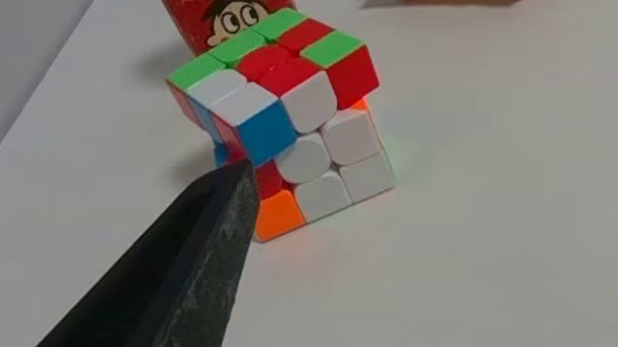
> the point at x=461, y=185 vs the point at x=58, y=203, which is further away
The point at x=58, y=203.
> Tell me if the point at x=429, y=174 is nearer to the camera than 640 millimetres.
Yes.
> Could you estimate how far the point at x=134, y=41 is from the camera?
461 millimetres.
